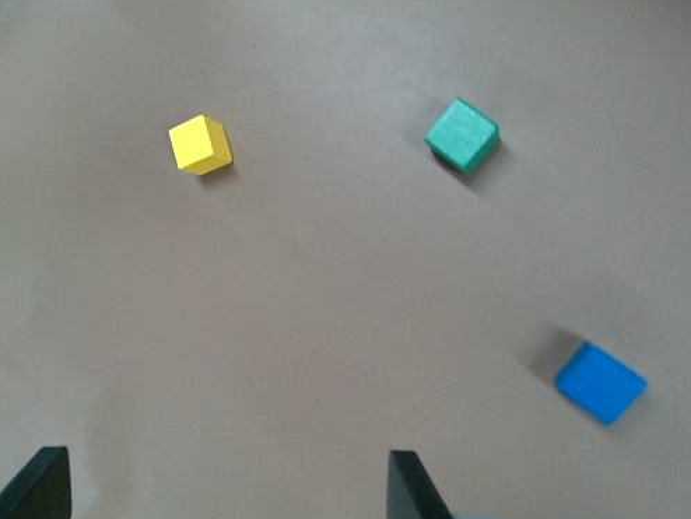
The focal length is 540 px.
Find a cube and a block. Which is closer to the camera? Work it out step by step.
Cube: at (200, 144), depth ≈ 61.7 cm
Block: at (465, 134), depth ≈ 50.6 cm
Comparison: 50.6 < 61.7
Closer: block
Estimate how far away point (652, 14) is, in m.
0.486
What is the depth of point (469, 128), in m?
0.504
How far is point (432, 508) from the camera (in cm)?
11.8
